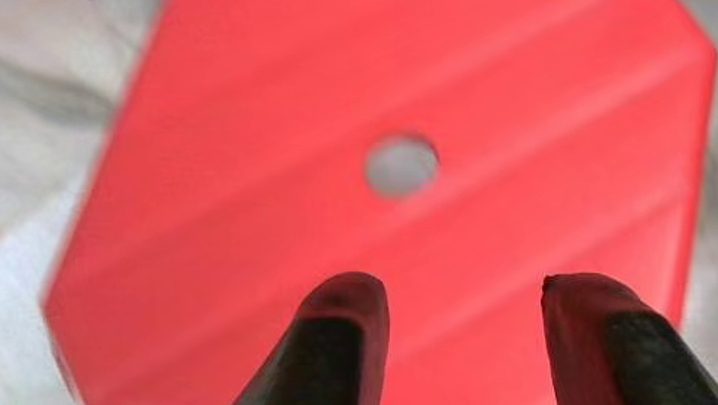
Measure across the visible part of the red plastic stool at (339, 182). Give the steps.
Real size: about 26.4 cm
Opposite edges: (117, 122), (685, 278)
Apparent size = sqrt((685 - 117)^2 + (278 - 122)^2) = 589 px
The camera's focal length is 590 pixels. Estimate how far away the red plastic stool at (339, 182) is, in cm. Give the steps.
Depth = focal length * real size / apparent size = 590 * 26.4 / 589 = 26.4 cm
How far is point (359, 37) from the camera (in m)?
0.28
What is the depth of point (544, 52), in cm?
27.7
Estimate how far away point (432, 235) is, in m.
0.25
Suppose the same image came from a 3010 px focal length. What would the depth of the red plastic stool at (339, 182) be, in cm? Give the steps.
Depth = focal length * real size / apparent size = 3010 * 26.4 / 589 = 134.9 cm
